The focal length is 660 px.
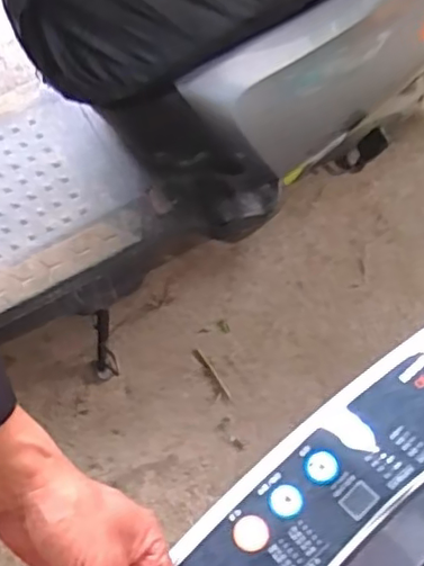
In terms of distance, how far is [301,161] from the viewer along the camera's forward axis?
3.672 ft

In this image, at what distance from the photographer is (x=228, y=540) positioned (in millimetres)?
452

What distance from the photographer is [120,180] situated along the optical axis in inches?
42.82

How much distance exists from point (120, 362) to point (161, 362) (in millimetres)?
79

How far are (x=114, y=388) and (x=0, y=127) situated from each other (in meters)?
0.52

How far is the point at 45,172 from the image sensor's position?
3.634 ft

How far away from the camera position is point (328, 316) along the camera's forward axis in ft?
4.41

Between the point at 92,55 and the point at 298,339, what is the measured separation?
0.72 m

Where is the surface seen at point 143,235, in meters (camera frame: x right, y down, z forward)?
(-0.112, -0.077, 1.067)

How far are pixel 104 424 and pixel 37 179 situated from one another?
1.534 ft

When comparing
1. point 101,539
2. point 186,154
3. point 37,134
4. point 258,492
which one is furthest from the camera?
point 37,134

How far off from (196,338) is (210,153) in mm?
436

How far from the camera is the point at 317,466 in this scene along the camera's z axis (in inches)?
18.52

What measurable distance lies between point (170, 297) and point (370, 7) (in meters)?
0.67

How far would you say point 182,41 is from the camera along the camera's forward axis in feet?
2.70

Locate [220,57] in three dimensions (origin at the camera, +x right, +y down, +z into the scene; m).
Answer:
(0.010, -0.290, 0.854)

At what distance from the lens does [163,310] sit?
1332 mm

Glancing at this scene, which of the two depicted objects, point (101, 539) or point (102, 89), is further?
point (102, 89)

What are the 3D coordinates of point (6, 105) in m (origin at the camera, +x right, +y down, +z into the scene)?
(-0.364, -0.314, 1.151)

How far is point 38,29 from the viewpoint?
2.637 ft

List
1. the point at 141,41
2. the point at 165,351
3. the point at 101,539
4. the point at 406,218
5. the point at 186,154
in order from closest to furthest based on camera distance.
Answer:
the point at 101,539 < the point at 141,41 < the point at 186,154 < the point at 165,351 < the point at 406,218

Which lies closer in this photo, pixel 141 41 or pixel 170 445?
pixel 141 41

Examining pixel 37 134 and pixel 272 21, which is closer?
pixel 272 21
